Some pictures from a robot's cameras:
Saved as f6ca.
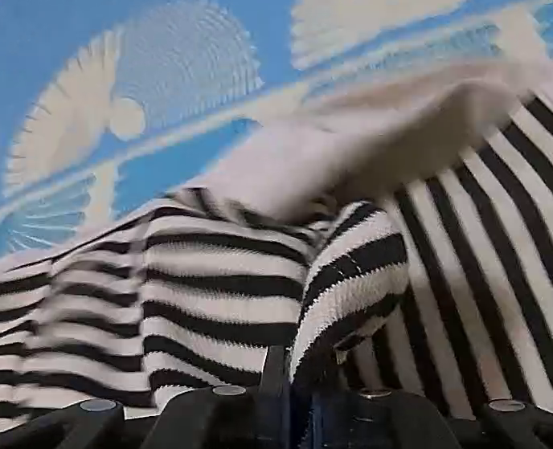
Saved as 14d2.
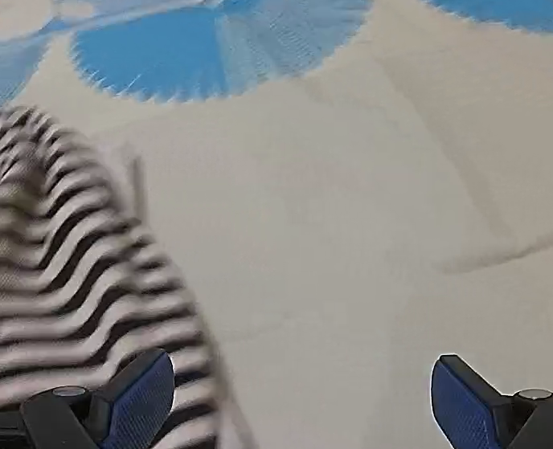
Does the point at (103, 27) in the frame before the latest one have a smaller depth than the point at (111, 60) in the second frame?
Nope
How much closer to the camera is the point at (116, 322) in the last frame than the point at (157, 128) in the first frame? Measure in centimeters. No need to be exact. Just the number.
17
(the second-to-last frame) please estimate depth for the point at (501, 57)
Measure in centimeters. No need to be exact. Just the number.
29
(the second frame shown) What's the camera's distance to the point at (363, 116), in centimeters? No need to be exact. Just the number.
39
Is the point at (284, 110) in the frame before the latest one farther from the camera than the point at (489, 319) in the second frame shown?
Yep
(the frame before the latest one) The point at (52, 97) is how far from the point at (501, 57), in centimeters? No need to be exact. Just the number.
41
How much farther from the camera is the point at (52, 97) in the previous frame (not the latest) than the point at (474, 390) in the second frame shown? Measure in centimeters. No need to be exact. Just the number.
43
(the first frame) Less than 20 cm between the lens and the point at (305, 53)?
Nope
